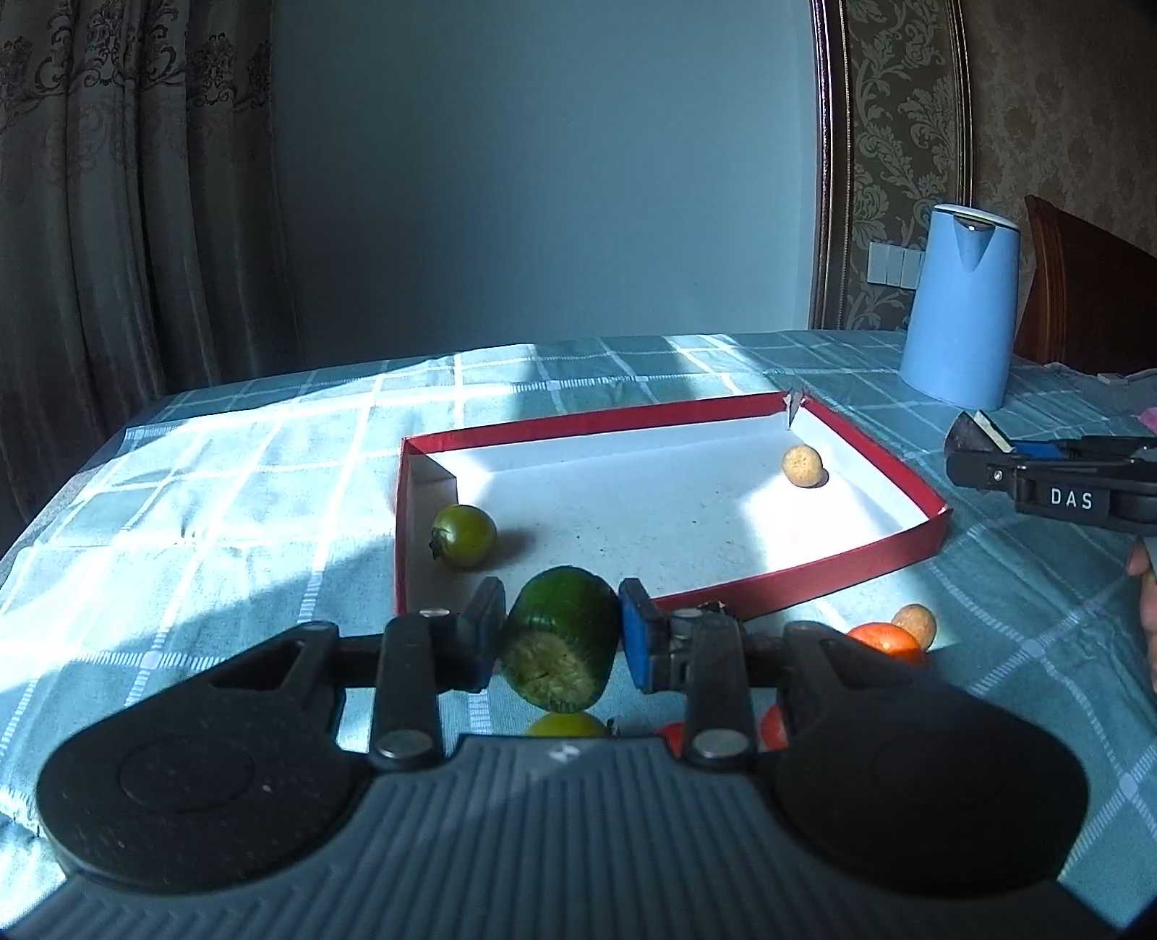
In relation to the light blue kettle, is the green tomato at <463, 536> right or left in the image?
left

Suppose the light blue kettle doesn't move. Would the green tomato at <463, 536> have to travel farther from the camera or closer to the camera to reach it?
farther

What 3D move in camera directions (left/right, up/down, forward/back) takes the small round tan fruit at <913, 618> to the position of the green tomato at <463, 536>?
22.0 centimeters left / 3.6 centimeters up / 6.8 centimeters forward

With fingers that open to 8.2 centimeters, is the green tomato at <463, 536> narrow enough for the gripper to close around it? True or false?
true

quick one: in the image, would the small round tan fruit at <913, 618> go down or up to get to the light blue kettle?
up

